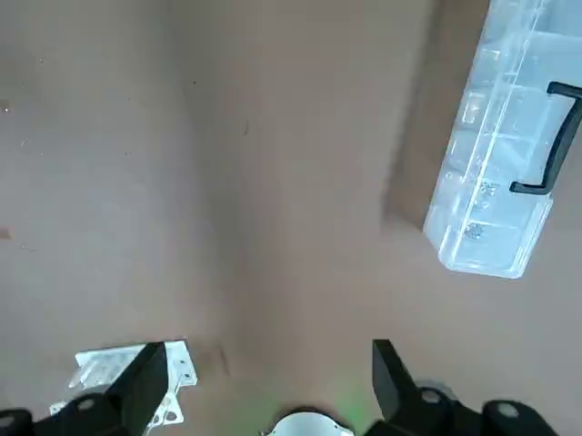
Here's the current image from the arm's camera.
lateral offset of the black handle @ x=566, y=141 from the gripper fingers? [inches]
right 13 inches
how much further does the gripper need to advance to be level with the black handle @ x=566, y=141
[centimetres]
27 centimetres
